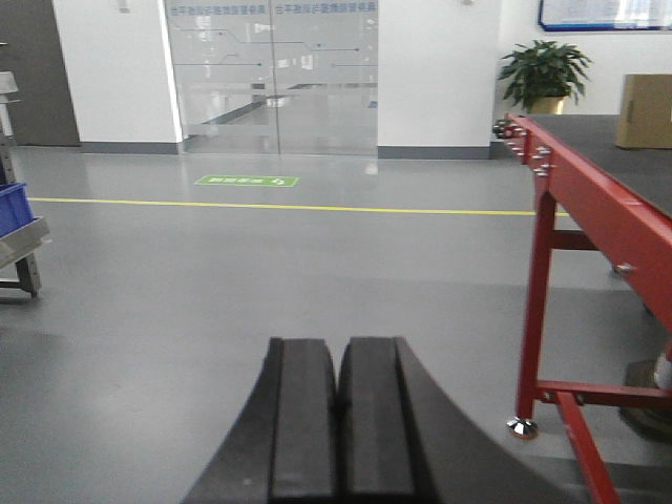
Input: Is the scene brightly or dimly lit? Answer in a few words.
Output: Brightly and evenly lit
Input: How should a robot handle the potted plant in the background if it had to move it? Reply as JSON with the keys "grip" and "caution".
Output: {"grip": "hold the pot, not the leaves", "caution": "keep it upright and move slowly"}
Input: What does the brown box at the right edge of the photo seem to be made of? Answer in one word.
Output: Cardboard
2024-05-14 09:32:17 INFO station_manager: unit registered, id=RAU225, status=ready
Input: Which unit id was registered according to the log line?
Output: The registered unit id is RAU225.
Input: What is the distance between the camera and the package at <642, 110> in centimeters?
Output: Estimated at 98 cm.
